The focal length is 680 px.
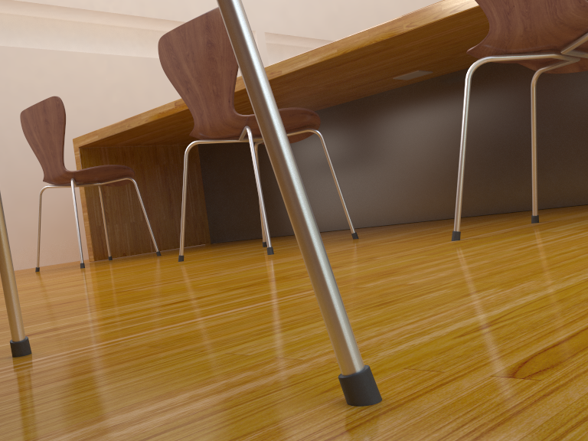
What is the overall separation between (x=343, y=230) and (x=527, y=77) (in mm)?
991

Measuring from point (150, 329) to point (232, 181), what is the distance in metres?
2.93

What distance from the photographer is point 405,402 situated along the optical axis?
0.33 metres

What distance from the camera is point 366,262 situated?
3.83ft

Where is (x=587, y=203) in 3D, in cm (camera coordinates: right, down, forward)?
(99, -6, 233)

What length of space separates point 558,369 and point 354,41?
5.86ft

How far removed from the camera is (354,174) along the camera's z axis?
3.01 meters

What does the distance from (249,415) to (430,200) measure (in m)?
2.49

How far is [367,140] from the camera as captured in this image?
9.65 feet

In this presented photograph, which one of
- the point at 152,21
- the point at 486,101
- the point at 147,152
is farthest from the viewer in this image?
the point at 152,21

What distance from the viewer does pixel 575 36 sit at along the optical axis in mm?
1295

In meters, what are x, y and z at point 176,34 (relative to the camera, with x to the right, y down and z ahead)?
(-0.35, -0.55, 1.99)

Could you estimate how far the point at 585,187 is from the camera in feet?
7.63

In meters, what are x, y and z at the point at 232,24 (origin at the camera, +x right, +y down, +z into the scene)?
(-0.03, -0.10, 0.34)

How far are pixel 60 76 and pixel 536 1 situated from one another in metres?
3.14

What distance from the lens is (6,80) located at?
3614 millimetres

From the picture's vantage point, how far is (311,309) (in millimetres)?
680

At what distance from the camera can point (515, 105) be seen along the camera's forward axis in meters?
2.47

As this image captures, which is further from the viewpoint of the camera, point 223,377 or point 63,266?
point 63,266

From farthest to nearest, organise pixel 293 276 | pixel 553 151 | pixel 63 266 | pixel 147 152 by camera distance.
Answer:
pixel 147 152
pixel 63 266
pixel 553 151
pixel 293 276

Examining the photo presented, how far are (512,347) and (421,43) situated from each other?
5.84 ft

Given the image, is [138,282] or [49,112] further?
[49,112]

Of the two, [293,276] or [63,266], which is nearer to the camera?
[293,276]
